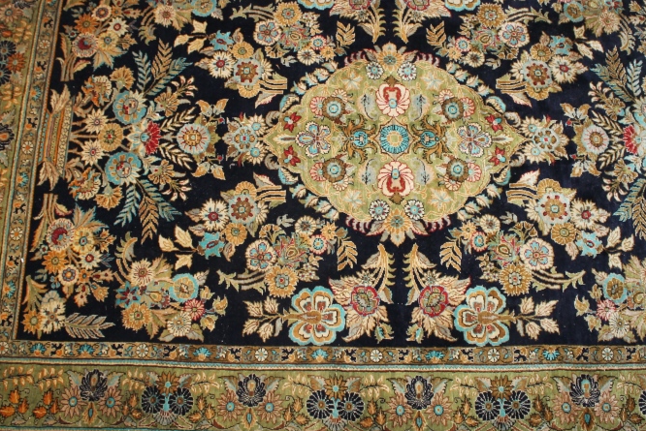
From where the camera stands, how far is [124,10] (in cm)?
137

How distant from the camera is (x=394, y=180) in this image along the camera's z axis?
1.29 meters

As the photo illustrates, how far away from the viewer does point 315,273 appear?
125 centimetres

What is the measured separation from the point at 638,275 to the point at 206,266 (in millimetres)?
973

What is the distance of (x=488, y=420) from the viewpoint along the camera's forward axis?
121 centimetres

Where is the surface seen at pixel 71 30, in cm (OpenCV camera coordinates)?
(-62, -46, 136)

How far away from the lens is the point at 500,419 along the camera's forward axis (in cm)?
120

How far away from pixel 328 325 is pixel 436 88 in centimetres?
61

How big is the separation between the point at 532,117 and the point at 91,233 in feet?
3.48

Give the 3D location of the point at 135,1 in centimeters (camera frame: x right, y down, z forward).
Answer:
(-47, -53, 137)

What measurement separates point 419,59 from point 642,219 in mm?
641

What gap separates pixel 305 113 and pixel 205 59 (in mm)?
280

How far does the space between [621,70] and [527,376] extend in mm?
774

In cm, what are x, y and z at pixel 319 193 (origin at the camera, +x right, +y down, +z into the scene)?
(-1, -5, 128)

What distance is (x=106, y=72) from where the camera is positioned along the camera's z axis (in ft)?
4.40

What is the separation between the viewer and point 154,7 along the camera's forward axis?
53.9 inches

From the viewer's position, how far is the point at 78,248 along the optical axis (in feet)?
4.17

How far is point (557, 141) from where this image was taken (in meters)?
1.30
